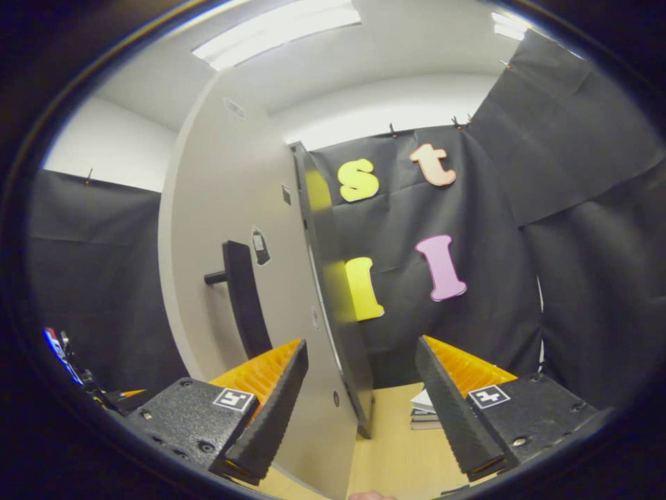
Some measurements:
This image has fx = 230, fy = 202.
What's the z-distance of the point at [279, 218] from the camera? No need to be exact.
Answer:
That's 340 mm.
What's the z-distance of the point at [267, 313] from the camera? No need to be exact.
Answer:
That's 226 mm.
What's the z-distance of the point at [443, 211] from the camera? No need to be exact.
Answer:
That's 834 mm.
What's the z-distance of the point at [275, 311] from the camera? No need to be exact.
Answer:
That's 244 mm.
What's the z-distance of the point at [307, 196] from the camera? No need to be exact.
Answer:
That's 475 mm.
